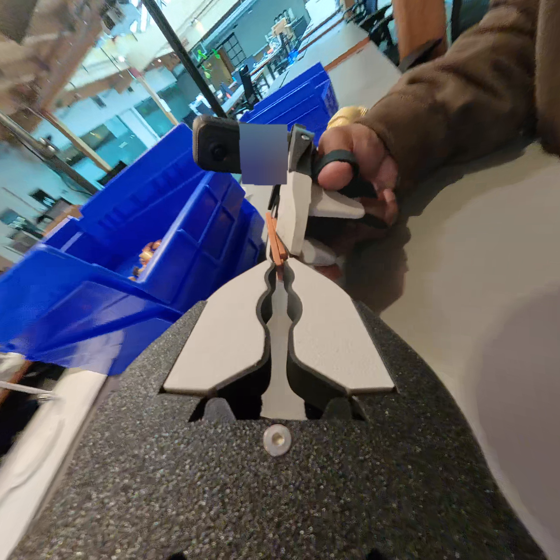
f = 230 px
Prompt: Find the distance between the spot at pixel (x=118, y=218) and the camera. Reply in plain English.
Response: Approximately 36.9 centimetres.

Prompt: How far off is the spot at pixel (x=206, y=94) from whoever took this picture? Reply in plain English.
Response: Close to 121.2 centimetres.

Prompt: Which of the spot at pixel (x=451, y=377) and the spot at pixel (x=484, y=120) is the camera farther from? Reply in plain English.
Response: The spot at pixel (x=484, y=120) is the farther one.

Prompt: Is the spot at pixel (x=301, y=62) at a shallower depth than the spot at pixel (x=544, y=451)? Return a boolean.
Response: False

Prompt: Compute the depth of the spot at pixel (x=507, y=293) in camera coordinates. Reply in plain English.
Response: 15.8 centimetres.

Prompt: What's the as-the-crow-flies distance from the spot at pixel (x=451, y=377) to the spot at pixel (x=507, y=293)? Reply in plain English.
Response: It comes to 7.0 centimetres.

